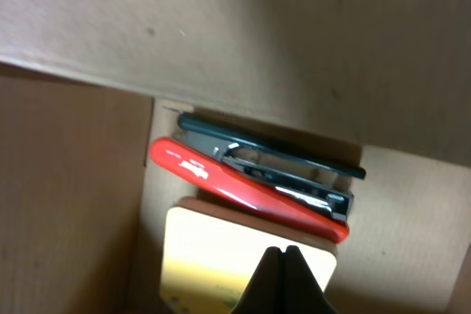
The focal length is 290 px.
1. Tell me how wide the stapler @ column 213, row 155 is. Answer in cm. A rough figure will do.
3 centimetres
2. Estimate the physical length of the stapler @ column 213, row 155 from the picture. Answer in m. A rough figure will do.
0.10 metres
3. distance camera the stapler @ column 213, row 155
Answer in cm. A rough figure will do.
14 centimetres
